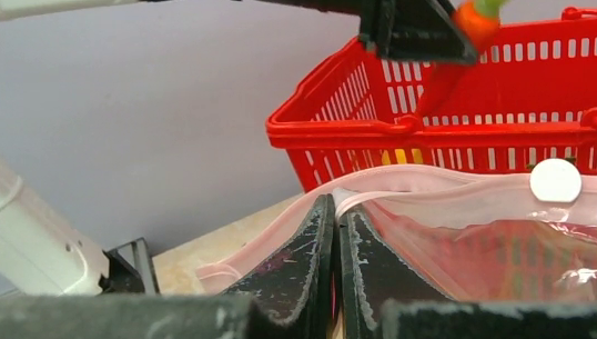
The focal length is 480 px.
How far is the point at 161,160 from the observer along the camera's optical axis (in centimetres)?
77.9

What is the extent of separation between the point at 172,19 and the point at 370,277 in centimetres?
69.5

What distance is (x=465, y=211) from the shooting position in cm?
15.8

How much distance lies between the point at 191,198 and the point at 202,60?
228mm

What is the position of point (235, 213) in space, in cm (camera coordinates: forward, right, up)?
(86.3, -10.6, -7.6)

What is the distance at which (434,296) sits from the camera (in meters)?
0.074

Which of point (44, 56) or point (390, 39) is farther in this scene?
point (44, 56)

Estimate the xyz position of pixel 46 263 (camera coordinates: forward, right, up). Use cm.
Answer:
(43.1, -21.0, -7.8)

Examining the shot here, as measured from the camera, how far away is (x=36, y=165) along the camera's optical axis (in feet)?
2.350

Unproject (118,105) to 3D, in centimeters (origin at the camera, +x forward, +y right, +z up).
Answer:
(72.5, -26.0, 9.5)

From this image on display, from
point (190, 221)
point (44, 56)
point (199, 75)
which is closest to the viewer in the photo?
point (44, 56)

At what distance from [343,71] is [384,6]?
0.257m

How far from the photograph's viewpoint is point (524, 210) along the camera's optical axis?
15.7 centimetres

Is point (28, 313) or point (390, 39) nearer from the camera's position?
point (28, 313)

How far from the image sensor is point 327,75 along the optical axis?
0.586 metres

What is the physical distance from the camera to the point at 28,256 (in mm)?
424

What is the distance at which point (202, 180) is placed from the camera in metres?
0.816

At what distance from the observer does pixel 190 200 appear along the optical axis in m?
0.822

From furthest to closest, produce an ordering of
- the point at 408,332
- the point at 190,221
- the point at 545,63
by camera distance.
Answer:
the point at 190,221, the point at 545,63, the point at 408,332

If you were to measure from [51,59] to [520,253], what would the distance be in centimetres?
67.7

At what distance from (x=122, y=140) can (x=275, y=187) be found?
0.266 meters

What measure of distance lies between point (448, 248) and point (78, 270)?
1.239 ft

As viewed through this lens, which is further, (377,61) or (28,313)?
(377,61)
